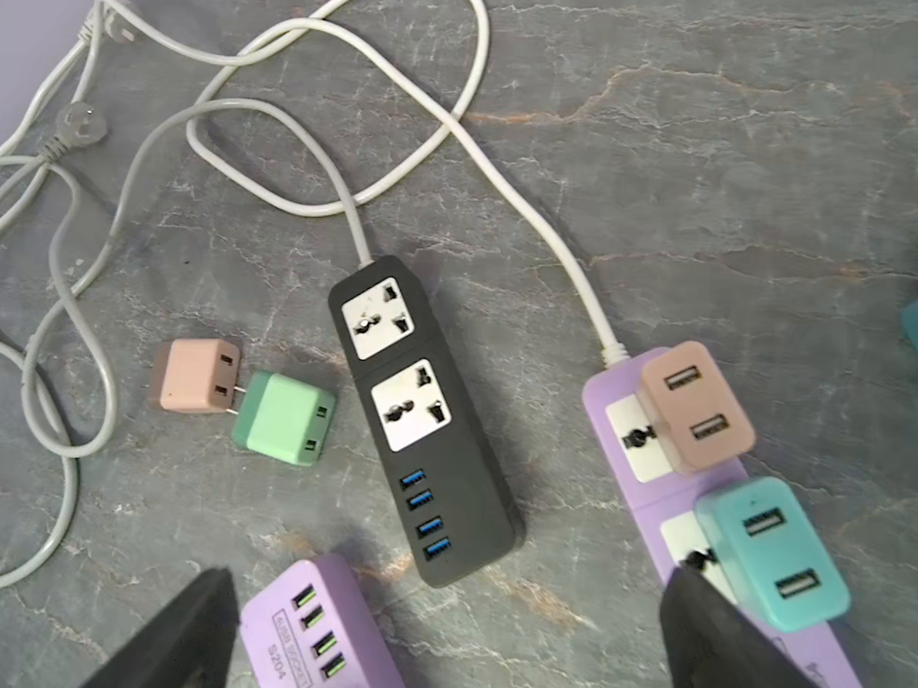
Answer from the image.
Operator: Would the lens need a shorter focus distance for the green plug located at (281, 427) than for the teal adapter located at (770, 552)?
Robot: No
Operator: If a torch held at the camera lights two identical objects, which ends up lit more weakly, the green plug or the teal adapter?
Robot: The green plug
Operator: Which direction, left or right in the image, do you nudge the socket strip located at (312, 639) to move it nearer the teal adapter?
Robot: Right
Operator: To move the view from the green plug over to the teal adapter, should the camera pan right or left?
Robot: Right
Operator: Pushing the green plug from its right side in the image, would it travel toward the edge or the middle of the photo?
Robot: The edge
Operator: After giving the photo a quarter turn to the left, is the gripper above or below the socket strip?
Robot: Above
